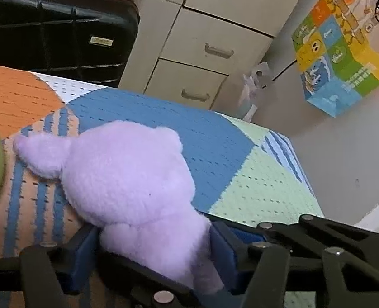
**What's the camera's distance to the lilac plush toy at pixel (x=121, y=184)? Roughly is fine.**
6 inches

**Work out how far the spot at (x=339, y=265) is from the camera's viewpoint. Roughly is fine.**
3 inches

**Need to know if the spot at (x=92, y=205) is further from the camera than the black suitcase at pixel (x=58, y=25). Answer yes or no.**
No

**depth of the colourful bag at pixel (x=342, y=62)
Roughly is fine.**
26 inches

